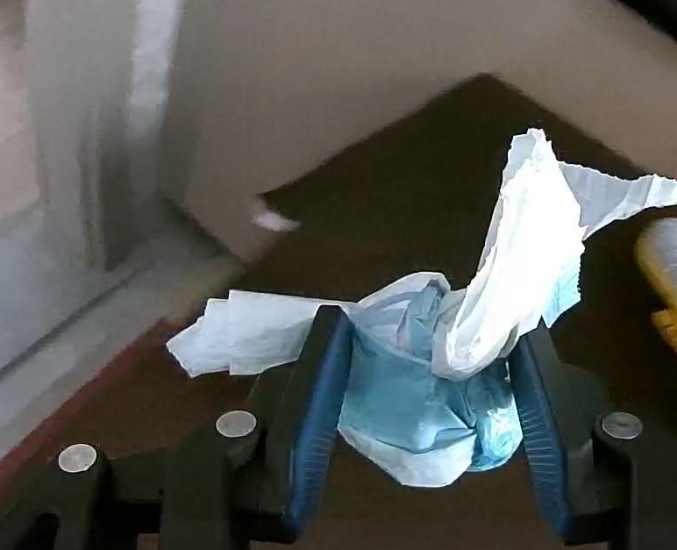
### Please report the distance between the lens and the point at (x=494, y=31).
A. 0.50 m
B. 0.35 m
B

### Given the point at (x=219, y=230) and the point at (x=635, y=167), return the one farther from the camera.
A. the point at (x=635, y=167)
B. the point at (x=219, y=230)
B

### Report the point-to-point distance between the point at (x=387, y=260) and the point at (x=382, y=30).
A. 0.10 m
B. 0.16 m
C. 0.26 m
C

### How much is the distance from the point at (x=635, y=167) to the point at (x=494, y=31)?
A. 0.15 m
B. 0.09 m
A

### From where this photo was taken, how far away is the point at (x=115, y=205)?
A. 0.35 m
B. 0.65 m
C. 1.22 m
B

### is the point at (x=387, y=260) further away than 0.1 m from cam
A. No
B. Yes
B

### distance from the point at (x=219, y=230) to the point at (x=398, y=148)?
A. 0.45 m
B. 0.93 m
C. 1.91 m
A

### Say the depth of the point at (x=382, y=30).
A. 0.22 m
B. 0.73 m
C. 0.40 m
C

